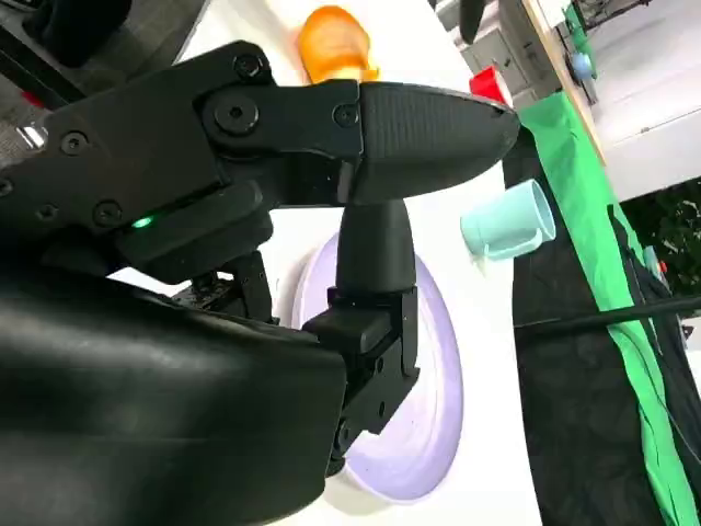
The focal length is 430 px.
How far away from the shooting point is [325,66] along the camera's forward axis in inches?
13.73

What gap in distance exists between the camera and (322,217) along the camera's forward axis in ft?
1.032

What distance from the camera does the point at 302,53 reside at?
35.6 centimetres

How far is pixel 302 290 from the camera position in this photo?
251 millimetres

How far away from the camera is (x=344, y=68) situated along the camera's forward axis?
353mm

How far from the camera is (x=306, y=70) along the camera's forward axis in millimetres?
356

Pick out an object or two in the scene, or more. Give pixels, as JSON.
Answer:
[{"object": "mug", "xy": [506, 220]}, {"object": "plate", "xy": [434, 406]}]
